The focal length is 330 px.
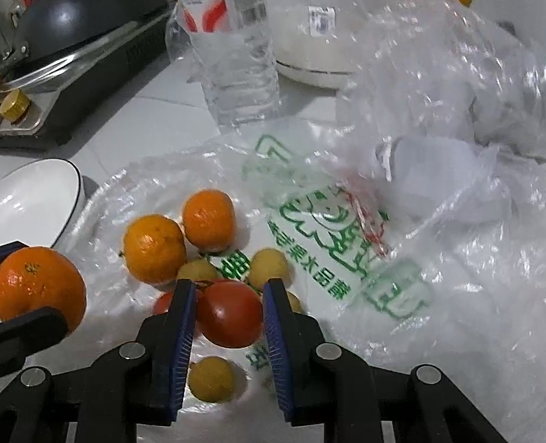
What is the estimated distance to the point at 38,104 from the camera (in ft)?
0.968

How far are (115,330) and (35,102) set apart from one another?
11.55 inches

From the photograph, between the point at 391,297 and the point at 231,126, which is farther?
the point at 231,126

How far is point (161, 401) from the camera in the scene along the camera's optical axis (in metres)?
0.066

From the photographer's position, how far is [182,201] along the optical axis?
24.0 cm

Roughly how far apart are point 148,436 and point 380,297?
15.6 cm

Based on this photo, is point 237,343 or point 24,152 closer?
point 237,343

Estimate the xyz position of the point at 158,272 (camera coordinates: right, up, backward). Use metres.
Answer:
(-0.068, -0.031, -0.190)

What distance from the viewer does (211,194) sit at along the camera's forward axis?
0.213 m

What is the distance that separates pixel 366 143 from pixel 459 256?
93 millimetres

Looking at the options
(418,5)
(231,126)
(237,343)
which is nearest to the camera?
(237,343)

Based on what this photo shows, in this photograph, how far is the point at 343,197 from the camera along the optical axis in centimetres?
23.4

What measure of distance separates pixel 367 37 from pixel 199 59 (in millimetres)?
145

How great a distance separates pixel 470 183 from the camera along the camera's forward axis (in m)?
0.173

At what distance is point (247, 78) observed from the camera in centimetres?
26.1

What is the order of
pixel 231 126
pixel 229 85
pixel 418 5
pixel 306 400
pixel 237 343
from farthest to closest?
pixel 231 126, pixel 229 85, pixel 418 5, pixel 237 343, pixel 306 400

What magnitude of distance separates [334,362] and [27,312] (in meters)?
0.107

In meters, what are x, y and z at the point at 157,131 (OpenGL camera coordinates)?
(-0.127, 0.101, -0.345)

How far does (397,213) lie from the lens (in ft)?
0.642

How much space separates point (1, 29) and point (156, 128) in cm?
94.4

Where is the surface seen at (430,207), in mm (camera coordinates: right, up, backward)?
(93, 7, -180)

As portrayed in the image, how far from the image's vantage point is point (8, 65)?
35.5 cm

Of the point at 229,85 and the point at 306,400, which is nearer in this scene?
the point at 306,400
